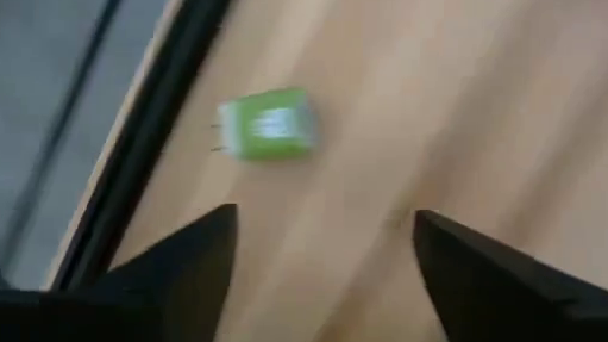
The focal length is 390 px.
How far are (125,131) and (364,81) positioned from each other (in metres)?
0.15

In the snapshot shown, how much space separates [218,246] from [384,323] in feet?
0.49

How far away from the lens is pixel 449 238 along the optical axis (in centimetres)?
8.7

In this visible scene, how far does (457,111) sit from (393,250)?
7.8 cm

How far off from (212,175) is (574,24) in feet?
0.66

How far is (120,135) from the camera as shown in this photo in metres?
0.24

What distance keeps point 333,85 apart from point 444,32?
62 millimetres

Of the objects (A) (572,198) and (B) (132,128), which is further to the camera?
(B) (132,128)

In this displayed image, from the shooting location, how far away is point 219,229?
8.7 centimetres

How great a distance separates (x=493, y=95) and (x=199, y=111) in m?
0.17

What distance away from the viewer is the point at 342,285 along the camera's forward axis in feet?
0.70

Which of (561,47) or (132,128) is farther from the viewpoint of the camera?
(132,128)

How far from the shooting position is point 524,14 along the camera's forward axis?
0.602 ft

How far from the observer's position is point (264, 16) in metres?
0.23

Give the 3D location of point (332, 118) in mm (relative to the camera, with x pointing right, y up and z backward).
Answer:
(16, 29, -214)

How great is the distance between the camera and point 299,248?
22.0 cm

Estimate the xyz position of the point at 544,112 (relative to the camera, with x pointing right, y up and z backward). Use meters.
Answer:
(0.112, 0.027, -0.182)

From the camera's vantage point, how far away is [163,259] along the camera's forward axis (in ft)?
0.23

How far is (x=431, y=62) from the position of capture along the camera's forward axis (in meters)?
0.20

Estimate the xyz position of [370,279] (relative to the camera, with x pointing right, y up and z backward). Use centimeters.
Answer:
(3.5, -5.8, -20.8)
